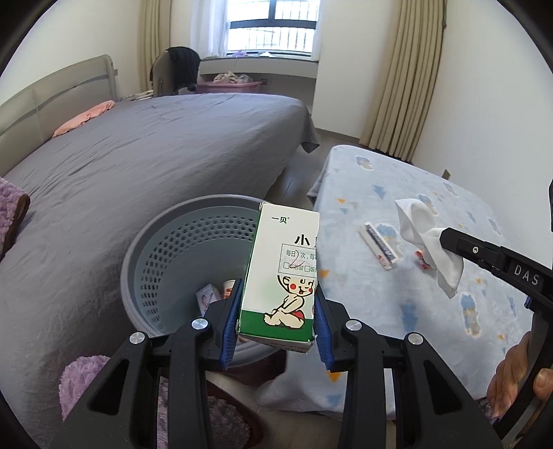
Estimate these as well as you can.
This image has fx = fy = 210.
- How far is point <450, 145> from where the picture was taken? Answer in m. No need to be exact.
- 1.00 meters
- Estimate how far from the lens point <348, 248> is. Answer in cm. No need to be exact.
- 31 centimeters
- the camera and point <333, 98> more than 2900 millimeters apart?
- no
